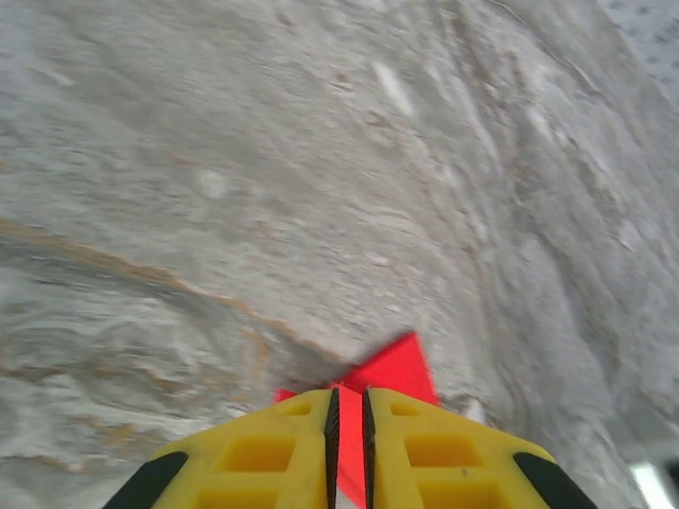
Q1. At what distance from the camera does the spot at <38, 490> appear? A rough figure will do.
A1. 11 centimeters

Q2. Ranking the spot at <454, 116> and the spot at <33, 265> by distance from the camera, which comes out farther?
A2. the spot at <454, 116>

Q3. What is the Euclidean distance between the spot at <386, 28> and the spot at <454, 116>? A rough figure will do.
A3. 6 centimeters

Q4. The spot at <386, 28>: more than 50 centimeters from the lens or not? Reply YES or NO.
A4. NO

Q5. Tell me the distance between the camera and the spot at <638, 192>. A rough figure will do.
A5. 43 centimeters

